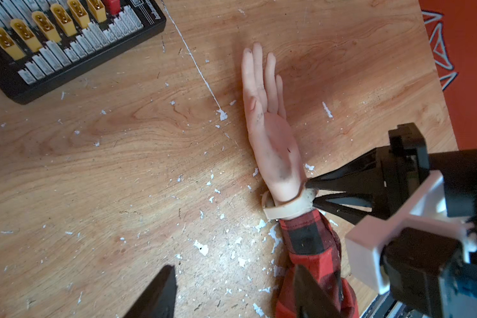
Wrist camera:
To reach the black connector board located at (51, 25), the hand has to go left.
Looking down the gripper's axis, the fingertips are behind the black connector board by 130 mm.
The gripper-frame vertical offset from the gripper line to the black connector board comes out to 96 mm up.
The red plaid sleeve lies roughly 183 mm from the fingertips.
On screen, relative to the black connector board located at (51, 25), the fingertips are lower.
